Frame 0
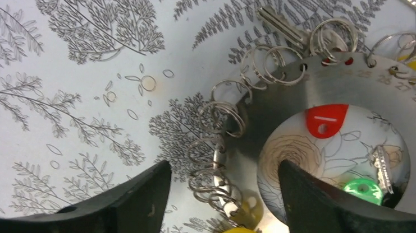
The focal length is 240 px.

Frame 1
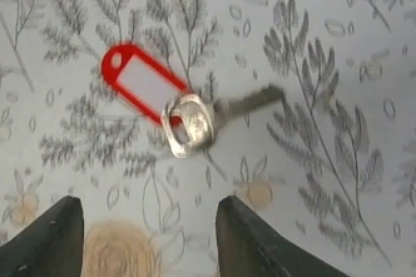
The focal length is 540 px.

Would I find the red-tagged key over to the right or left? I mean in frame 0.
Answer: right
